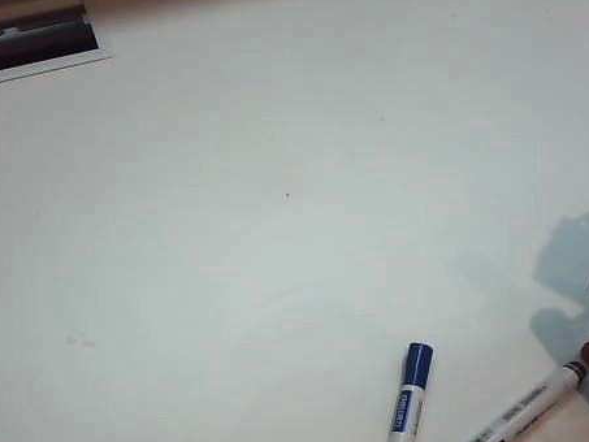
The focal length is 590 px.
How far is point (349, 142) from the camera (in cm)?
50.3
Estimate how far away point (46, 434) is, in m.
0.376
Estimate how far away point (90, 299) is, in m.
0.423
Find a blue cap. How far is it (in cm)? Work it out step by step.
Pixel: (419, 358)
Edges: (413, 383), (421, 344)
Apparent size = sqrt((421 - 413)**2 + (383 - 344)**2) = 40 px
Real size ~ 2.8 cm
Distance from the camera = focal length * real size / apparent size = 590 * 2.8 / 40 = 41.3 cm
